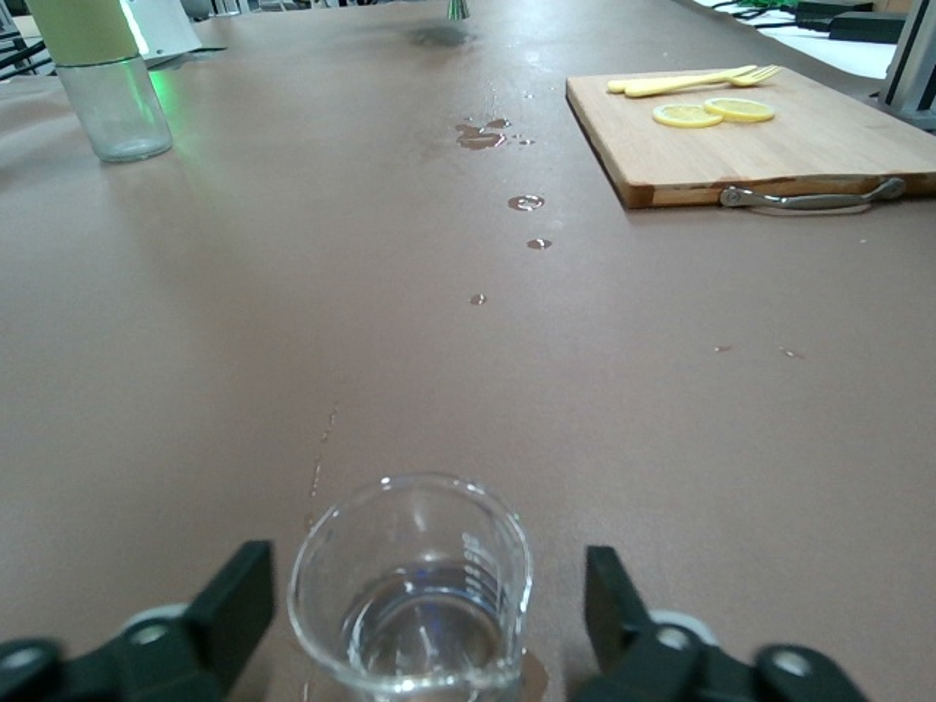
* **the cutting board located at (827, 142) lateral position vs fingertips:** 27.7 cm to the right
* **distance from camera to the cutting board located at (827, 142):** 41.5 cm
